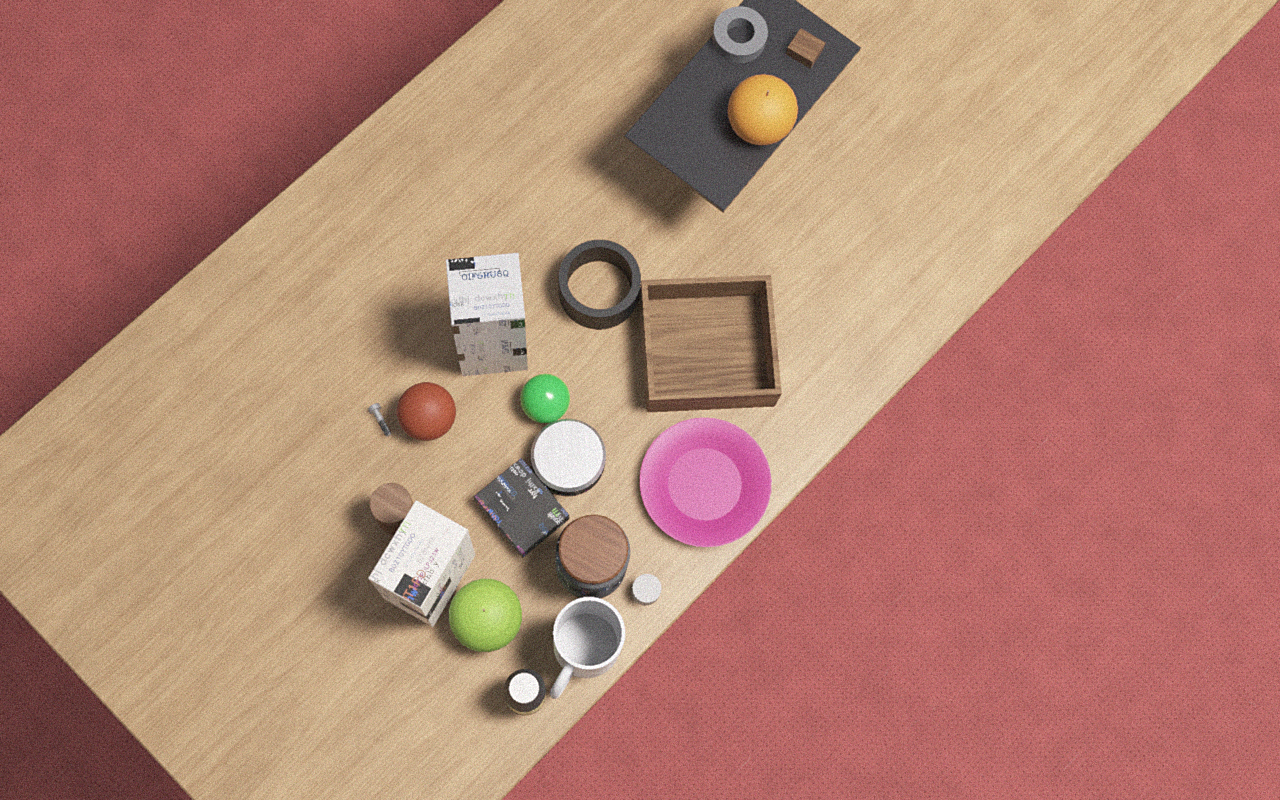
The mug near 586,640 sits 6 ft from the camera.
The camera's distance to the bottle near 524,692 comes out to 5 ft.
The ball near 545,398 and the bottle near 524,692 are 1 ft apart.
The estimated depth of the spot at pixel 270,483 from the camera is 6 ft.
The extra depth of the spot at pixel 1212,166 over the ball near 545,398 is 4 ft.
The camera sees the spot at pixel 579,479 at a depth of 6 ft.
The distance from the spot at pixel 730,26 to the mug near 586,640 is 2 ft.
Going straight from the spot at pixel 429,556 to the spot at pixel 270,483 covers 1 ft.
